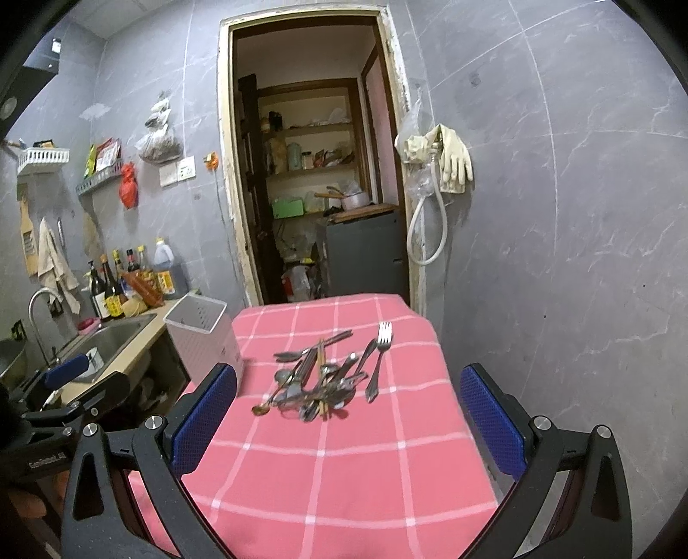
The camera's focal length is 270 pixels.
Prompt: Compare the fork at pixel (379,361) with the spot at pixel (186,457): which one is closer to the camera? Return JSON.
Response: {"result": "spot at pixel (186,457)"}

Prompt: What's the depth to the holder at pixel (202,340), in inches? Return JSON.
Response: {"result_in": 13.9}

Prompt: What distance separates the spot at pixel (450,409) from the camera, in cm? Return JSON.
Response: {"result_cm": 32.4}

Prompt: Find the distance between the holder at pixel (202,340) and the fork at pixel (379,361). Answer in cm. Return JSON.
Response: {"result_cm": 29.3}

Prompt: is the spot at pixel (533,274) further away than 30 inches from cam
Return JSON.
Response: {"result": false}

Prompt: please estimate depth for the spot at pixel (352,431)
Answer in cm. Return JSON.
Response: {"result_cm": 32.2}

